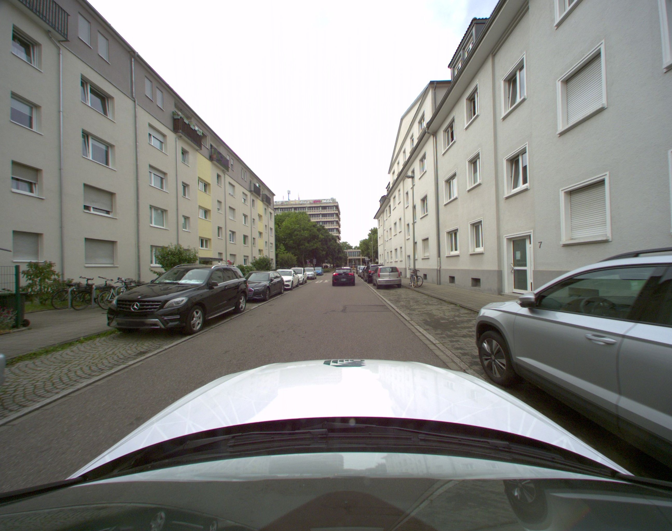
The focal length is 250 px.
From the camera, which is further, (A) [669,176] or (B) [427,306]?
(B) [427,306]

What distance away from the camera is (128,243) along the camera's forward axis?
50.0 feet

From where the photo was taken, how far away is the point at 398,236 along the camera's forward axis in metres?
27.9

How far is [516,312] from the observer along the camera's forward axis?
280 centimetres

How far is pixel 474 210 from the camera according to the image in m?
12.0

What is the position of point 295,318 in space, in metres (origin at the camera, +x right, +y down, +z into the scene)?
(-1.39, 1.63, 7.68)

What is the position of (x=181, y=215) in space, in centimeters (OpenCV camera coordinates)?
(-1288, -390, 2032)

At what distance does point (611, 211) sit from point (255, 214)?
37355 millimetres

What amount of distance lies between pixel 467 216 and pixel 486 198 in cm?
179

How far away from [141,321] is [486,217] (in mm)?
12543

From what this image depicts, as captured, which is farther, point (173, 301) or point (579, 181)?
point (579, 181)

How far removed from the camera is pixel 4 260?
9.70 m

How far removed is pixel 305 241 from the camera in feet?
207

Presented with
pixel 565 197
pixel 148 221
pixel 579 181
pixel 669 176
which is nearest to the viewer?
pixel 669 176

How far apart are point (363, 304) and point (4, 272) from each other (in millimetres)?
13887

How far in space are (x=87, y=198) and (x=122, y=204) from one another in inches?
70.0

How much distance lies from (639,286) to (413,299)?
30.7 feet

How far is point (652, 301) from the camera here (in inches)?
63.8

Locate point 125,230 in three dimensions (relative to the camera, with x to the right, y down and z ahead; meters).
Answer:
(-12.92, -1.95, 15.08)

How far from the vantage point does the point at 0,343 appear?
10.1 feet

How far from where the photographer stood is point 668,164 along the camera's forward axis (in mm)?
4817

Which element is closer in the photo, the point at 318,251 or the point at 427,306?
the point at 427,306

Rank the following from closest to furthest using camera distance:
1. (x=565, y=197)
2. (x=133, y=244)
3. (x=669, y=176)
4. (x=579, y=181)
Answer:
(x=669, y=176), (x=579, y=181), (x=565, y=197), (x=133, y=244)
